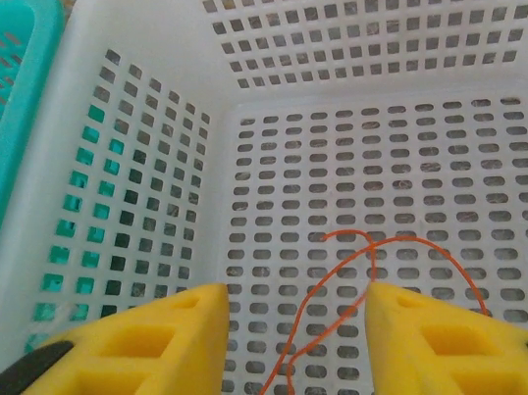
[request] For alignment with the teal basket at (21, 17), would you move the gripper left or right?
[reply] left
[request] In its own camera frame, must the tool tip rise or drop to point straight at the teal basket at (21, 17)?
[reply] up
[request] sideways and vertical correction to aim the gripper at the white basket at (271, 86) (mm)?
[reply] left: 16 mm / up: 6 mm
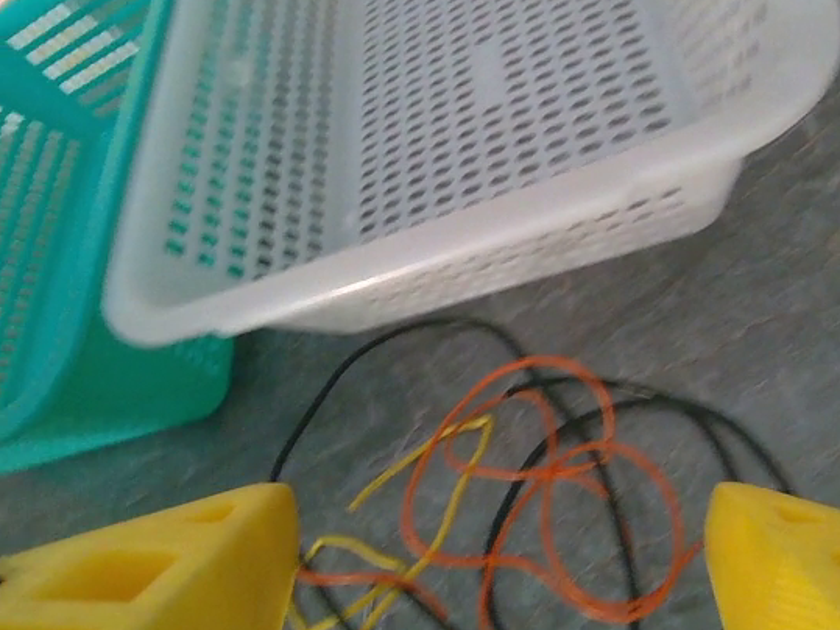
[request] For alignment with the teal basket at (77, 390), would you move the gripper left or right?
[reply] left
[request] sideways and vertical correction to aim the gripper at the white basket at (423, 113) (mm)?
[reply] left: 45 mm / up: 7 mm
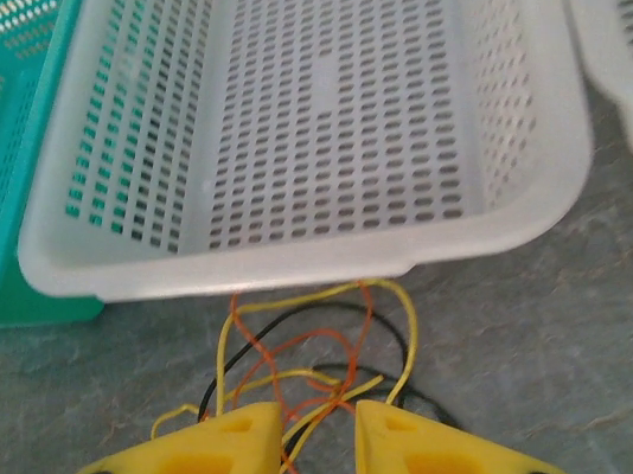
[request] For alignment with the white basket at (272, 127), would you move the gripper left or right?
[reply] left
